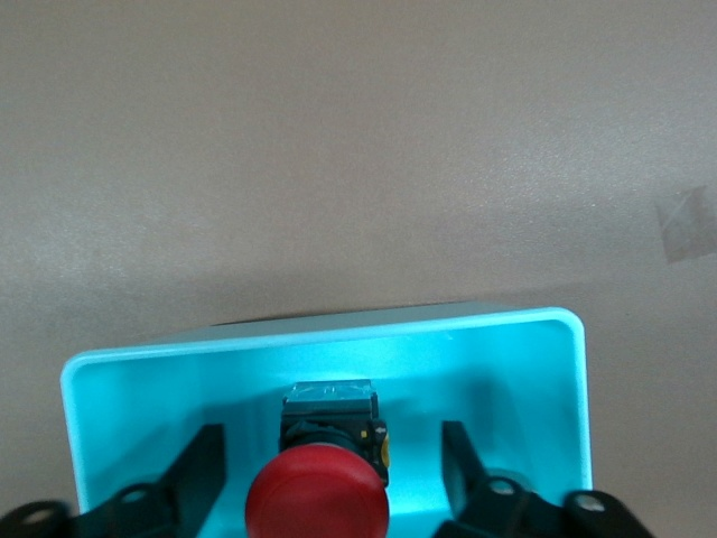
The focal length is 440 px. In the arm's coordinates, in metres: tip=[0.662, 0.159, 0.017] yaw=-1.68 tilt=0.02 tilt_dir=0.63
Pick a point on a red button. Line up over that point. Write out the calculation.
Red button: at (317, 490)
Where the gripper would land: (334, 438)
Offset right in the image ≈ 0.001 m
Offset up in the image ≈ 0.013 m (measured parallel to the ground, though from here the point appears below the landing spot)
Image right, in the arm's axes = (cos(yaw), sin(yaw)) = (cos(-1.68), sin(-1.68)) = (-0.109, -0.994)
Image up, in the arm's axes = (-sin(yaw), cos(yaw)) = (0.994, -0.109)
Move = offset right · image right + offset up · image up = 0.001 · (-0.109, -0.994) + 0.013 · (0.994, -0.109) = (0.013, -0.002) m
New position = tip + move = (0.662, 0.159) + (0.013, -0.002) = (0.675, 0.157) m
Length of the move = √(0.013² + (-0.002)²) = 0.013 m
Lined up before moving (within 0.02 m)? 0.013 < 0.02, so yes
